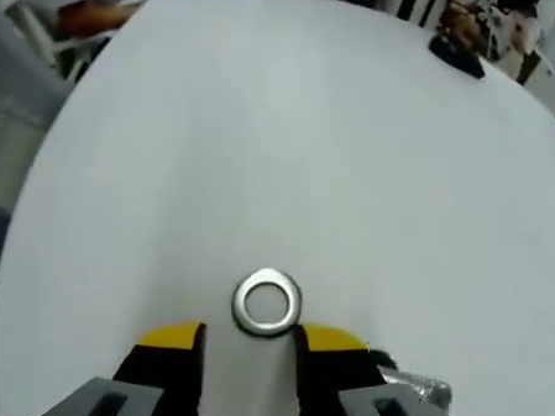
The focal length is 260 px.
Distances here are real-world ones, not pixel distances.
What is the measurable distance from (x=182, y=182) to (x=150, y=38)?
20.0cm

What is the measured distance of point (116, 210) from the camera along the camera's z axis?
13.7 centimetres

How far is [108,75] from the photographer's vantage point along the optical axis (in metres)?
0.189

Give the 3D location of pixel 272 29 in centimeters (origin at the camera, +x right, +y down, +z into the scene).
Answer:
(0.2, -19.4, 23.8)

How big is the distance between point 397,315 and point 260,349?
3.15 inches

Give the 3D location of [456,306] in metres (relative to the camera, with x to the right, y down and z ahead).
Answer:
(0.123, 0.064, 0.137)

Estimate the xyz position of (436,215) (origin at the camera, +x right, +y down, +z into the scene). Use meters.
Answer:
(0.114, 0.005, 0.163)

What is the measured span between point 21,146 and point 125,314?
20.3 cm

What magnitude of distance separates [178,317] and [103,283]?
1.93 inches

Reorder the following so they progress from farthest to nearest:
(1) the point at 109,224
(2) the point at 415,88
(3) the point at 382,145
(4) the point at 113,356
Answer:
(2) the point at 415,88 > (3) the point at 382,145 > (1) the point at 109,224 > (4) the point at 113,356

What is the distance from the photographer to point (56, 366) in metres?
0.091

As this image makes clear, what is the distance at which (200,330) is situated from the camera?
9.4 centimetres

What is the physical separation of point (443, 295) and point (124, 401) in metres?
0.175

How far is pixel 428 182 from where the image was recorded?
0.569ft

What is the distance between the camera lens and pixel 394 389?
0.176 feet

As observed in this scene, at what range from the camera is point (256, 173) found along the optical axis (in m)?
0.158

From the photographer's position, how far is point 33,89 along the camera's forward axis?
0.145m

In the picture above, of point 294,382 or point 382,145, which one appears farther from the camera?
point 382,145

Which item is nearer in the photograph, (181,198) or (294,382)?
(294,382)

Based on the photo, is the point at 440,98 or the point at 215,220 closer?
the point at 215,220

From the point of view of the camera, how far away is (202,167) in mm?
156

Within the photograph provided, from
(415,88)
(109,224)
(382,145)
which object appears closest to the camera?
(109,224)

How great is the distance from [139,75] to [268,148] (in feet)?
0.468
